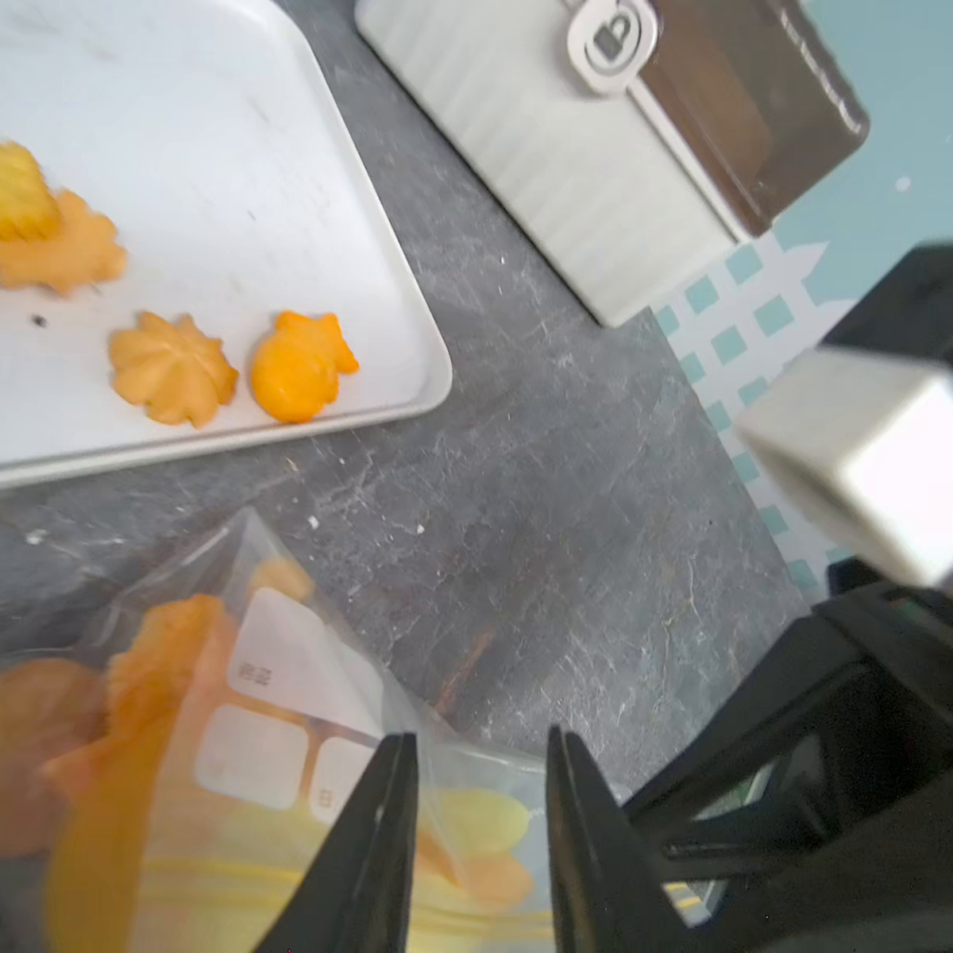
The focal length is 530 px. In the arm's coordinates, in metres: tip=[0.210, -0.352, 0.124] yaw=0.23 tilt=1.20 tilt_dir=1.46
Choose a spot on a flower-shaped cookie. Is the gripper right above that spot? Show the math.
Flower-shaped cookie: at (175, 372)
Spot straight below the gripper: (248, 804)
Error right in the picture ≈ -0.061 m
Error up in the picture ≈ 0.121 m
Picture right, in the arm's axes = (cos(yaw), sin(yaw)) = (cos(0.23), sin(0.23)) = (0.974, 0.228)
Picture up, in the arm's axes = (-sin(yaw), cos(yaw)) = (-0.228, 0.974)
Move = error right * picture right + error up * picture up = -0.061 * (0.974, 0.228) + 0.121 * (-0.228, 0.974) = (-0.087, 0.104) m
Target = tip + move = (0.210, -0.352) + (-0.087, 0.104) = (0.123, -0.248) m
Distance to move = sqrt((-0.087)^2 + 0.104^2) = 0.136 m
Lined up (within 0.02 m)? 0.136 >= 0.02, so no
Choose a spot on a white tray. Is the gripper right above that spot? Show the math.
White tray: at (170, 107)
Spot straight below the gripper: (248, 804)
Error right in the picture ≈ -0.103 m
Error up in the picture ≈ 0.259 m
Picture right, in the arm's axes = (cos(yaw), sin(yaw)) = (cos(0.23), sin(0.23)) = (0.974, 0.228)
Picture up, in the arm's axes = (-sin(yaw), cos(yaw)) = (-0.228, 0.974)
Move = error right * picture right + error up * picture up = -0.103 * (0.974, 0.228) + 0.259 * (-0.228, 0.974) = (-0.159, 0.229) m
Target = tip + move = (0.210, -0.352) + (-0.159, 0.229) = (0.051, -0.123) m
Distance to move = sqrt((-0.159)^2 + 0.229^2) = 0.279 m
Lined up (within 0.02 m)? 0.279 >= 0.02, so no
